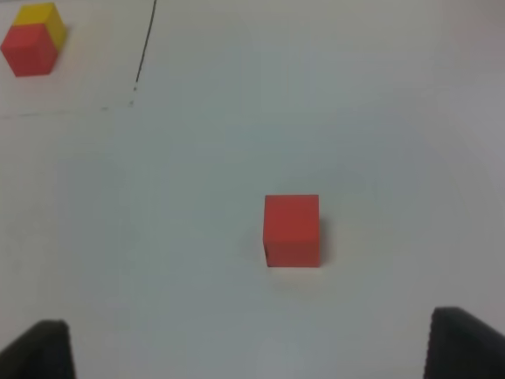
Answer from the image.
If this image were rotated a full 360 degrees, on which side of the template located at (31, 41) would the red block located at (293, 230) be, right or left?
right
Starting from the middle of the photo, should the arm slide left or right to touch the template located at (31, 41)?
left
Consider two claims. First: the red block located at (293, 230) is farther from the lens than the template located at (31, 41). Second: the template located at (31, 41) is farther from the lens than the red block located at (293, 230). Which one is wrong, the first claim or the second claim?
the first claim
